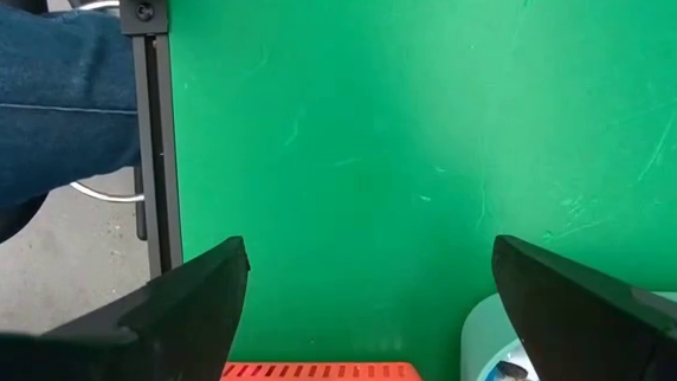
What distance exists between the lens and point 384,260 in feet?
0.613

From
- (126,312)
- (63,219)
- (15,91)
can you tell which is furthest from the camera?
(63,219)

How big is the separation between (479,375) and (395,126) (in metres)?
0.108

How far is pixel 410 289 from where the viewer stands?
0.613 ft

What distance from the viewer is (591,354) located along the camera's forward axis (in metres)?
0.073

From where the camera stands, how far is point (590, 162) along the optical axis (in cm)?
17.3

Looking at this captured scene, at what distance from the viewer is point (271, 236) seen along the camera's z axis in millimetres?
192

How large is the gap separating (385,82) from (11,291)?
1.494 metres

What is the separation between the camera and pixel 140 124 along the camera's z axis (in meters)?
0.194

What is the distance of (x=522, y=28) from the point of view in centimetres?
17.1

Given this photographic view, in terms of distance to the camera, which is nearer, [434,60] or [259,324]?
[434,60]

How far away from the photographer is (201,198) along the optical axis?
0.193 metres

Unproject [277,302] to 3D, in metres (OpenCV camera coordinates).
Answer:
(-0.031, 0.057, 0.194)

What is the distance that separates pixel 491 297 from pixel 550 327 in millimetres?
97

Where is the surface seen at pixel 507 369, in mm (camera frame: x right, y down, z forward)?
(73, 77, 165)

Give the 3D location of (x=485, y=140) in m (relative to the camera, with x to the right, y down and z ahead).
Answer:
(0.067, -0.023, 0.177)

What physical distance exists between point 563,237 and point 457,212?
0.049 meters

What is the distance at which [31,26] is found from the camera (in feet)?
1.039

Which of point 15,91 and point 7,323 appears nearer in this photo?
point 15,91

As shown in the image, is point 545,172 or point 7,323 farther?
point 7,323

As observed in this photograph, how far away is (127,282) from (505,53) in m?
1.239

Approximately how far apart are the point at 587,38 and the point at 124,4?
0.695 ft

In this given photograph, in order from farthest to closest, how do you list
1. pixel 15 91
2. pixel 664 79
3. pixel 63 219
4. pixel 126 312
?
pixel 63 219, pixel 15 91, pixel 664 79, pixel 126 312
